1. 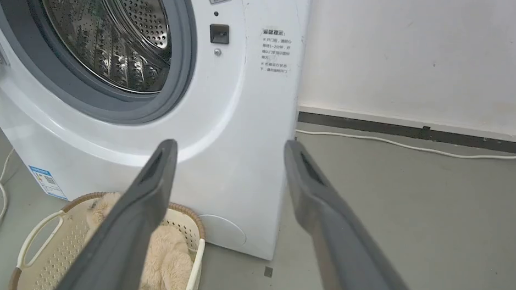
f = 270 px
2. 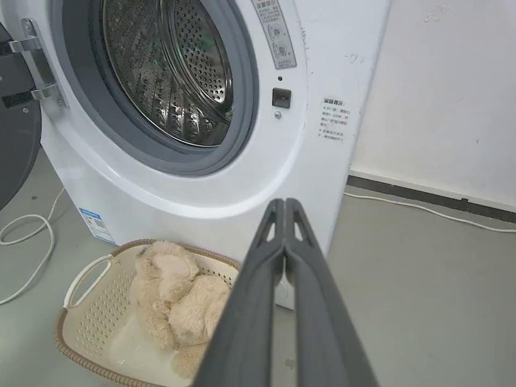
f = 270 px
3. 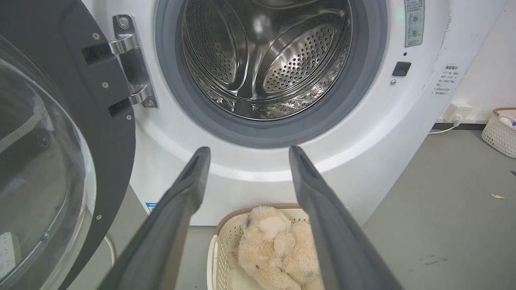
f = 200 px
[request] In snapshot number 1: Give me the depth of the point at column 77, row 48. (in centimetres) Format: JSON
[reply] {"value_cm": 46.3}
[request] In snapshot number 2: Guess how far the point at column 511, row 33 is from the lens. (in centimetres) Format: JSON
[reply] {"value_cm": 53.1}
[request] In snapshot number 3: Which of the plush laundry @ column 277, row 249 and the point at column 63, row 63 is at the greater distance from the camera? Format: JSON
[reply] {"value": "plush laundry @ column 277, row 249"}
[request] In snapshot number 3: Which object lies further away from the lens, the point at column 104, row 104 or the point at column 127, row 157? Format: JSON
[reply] {"value": "point at column 127, row 157"}
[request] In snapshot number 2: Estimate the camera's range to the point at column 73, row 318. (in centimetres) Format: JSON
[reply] {"value_cm": 46.8}
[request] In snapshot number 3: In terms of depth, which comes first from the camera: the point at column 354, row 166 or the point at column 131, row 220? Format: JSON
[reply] {"value": "point at column 354, row 166"}
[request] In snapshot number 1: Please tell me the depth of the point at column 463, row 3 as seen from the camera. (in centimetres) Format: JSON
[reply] {"value_cm": 66.7}
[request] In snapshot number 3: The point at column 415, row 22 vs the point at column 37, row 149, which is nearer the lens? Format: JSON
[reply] {"value": "point at column 37, row 149"}
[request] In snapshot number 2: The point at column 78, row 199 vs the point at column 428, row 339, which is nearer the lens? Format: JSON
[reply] {"value": "point at column 428, row 339"}
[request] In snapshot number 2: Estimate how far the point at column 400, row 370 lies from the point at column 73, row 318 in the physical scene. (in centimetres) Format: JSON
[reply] {"value_cm": 62.0}
